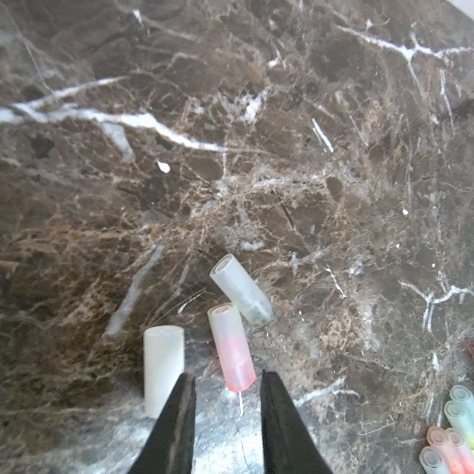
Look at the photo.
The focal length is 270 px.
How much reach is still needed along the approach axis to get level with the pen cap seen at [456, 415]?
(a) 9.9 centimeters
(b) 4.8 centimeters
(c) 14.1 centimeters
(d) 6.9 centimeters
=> (d) 6.9 centimeters
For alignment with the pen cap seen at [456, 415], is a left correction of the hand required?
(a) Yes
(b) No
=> (b) No
